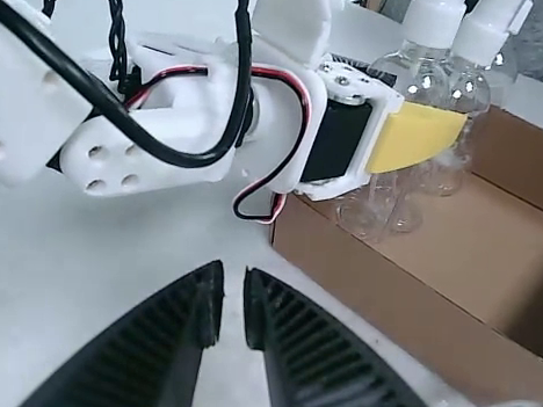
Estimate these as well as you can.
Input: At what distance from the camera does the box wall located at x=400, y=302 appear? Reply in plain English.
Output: It's 26.3 centimetres away.
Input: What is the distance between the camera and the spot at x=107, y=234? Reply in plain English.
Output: Looks like 29.8 centimetres.
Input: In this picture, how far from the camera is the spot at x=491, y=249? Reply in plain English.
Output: Roughly 33.6 centimetres.
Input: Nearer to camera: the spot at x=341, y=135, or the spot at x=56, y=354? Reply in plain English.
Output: The spot at x=341, y=135 is the nearer one.
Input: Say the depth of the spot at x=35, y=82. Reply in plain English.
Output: 12.4 centimetres or so.
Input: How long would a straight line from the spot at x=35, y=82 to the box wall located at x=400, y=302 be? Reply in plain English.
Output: Close to 20.0 centimetres.
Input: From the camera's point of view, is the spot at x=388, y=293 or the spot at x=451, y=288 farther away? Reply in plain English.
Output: the spot at x=451, y=288
